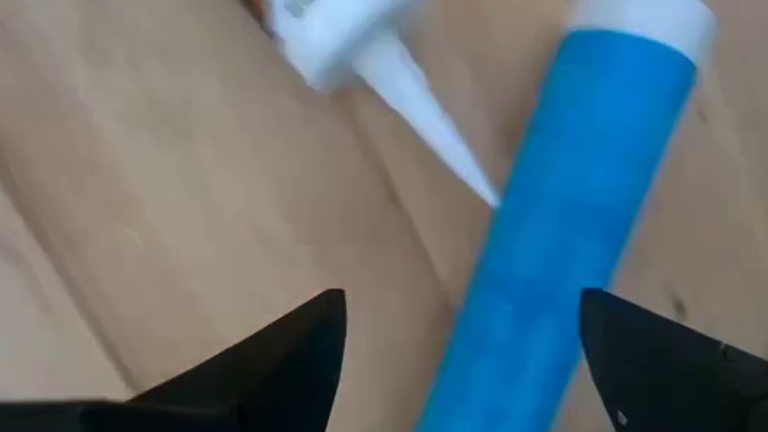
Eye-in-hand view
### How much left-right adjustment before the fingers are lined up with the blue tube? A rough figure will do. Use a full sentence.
The left/right gap between the gripper fingers and the blue tube measures 5 centimeters to the right.

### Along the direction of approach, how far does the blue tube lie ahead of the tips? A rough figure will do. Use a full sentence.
The approach depth from the fingertips to the blue tube is about 6 centimeters.

